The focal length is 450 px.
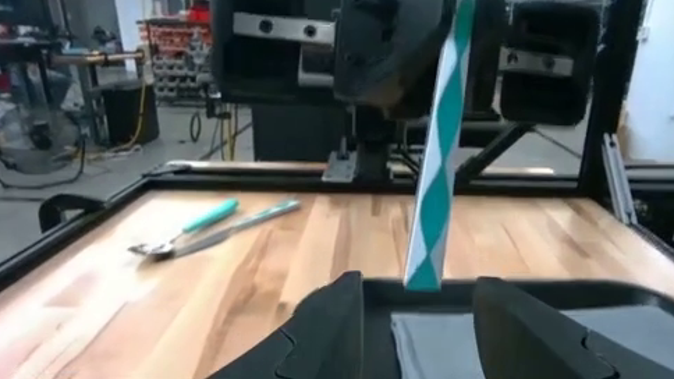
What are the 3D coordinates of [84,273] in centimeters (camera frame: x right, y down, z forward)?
(-26.8, 9.1, 50.0)

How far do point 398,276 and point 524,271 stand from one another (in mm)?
143

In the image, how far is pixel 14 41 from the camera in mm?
3445

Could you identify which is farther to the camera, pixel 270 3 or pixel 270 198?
pixel 270 198

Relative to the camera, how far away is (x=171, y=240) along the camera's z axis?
0.572m

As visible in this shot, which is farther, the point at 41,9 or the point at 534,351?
the point at 41,9

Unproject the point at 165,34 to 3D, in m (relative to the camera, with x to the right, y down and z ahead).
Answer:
(-1.707, -1.549, 4.757)

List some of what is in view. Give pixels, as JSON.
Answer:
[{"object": "teal-and-white striped handle", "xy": [433, 140]}]

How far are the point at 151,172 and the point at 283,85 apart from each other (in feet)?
2.112

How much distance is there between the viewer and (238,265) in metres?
0.511

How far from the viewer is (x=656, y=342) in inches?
13.00

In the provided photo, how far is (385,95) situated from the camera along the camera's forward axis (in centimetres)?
19.3

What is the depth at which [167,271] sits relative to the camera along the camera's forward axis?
1.653 ft

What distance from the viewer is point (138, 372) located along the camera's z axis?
0.350 m

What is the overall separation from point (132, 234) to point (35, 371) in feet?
0.827

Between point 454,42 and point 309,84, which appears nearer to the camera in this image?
point 454,42

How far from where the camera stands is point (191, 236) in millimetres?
586

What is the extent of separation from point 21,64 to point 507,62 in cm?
420.9
